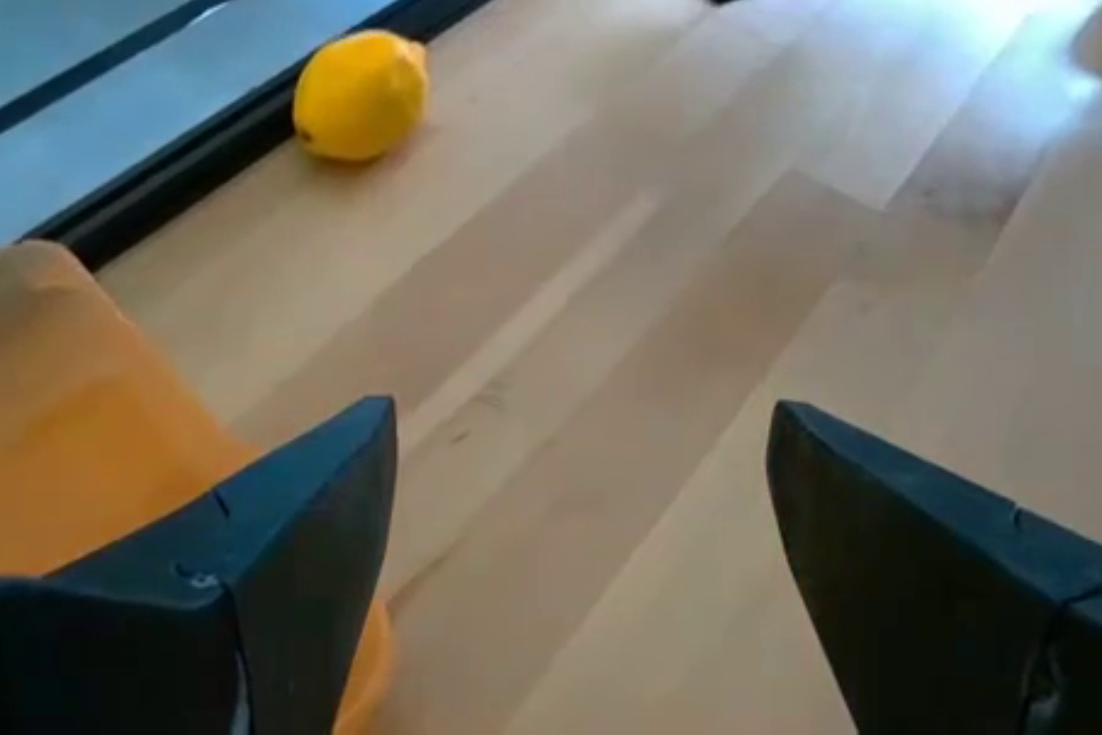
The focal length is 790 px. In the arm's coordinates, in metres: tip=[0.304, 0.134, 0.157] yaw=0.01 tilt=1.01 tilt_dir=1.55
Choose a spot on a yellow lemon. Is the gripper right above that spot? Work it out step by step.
Yellow lemon: pixel (361, 91)
Spot straight below the gripper: (505, 700)
Gap right in the image ≈ -0.065 m
Gap up in the image ≈ 0.234 m
Image right, in the arm's axes = (cos(yaw), sin(yaw)) = (cos(0.01), sin(0.01)) = (1.000, 0.010)
Image up, in the arm's axes = (-sin(yaw), cos(yaw)) = (-0.010, 1.000)
Move = gap right * image right + gap up * image up = -0.065 * (1.000, 0.010) + 0.234 * (-0.010, 1.000) = (-0.067, 0.233) m
Target = tip + move = (0.304, 0.134) + (-0.067, 0.233) = (0.237, 0.367) m
Distance to move = sqrt((-0.067)^2 + 0.233^2) = 0.242 m
Lined up (within 0.02 m)? 0.242 >= 0.02, so no
